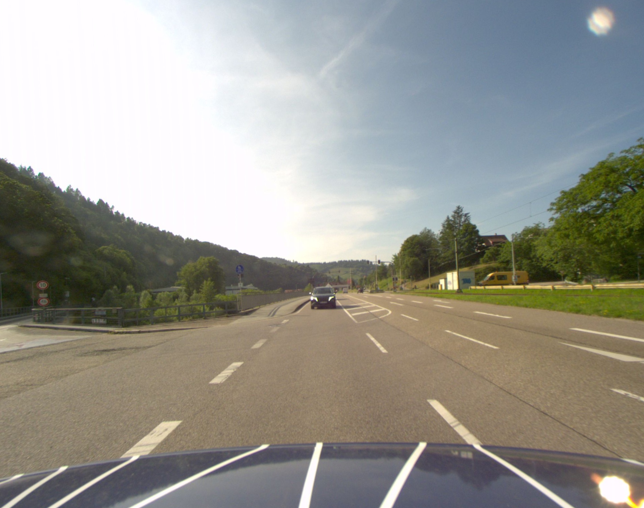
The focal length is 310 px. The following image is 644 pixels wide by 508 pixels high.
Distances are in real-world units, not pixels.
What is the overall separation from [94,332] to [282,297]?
2272cm

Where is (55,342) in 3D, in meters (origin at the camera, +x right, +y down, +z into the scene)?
(-11.14, 3.73, 12.36)

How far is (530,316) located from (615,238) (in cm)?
2513

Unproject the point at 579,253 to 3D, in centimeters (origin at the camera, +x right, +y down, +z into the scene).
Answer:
(4203, 16, 5053)

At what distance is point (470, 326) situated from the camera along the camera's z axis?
9.34 metres

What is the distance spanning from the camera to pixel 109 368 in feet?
22.9

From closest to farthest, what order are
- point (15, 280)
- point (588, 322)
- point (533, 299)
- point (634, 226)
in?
1. point (588, 322)
2. point (533, 299)
3. point (634, 226)
4. point (15, 280)

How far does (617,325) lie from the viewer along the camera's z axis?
8.45 metres

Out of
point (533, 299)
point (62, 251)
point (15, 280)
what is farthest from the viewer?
point (62, 251)

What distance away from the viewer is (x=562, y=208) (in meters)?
30.9

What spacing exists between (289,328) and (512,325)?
8.04 meters

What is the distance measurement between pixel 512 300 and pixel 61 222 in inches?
3527

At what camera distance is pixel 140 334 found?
43.1ft

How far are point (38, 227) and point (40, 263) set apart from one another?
955 cm

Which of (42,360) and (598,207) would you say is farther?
(598,207)

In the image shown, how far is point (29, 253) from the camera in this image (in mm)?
72236

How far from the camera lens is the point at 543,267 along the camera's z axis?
79.1 m

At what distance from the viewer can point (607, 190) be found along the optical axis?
1031 inches

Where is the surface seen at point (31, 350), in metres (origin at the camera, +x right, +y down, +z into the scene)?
(-10.16, 3.42, 10.30)

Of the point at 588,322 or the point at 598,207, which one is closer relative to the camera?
the point at 588,322

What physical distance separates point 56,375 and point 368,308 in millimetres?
13409

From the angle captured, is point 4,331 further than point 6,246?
No

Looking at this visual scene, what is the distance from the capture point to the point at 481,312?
13.0m
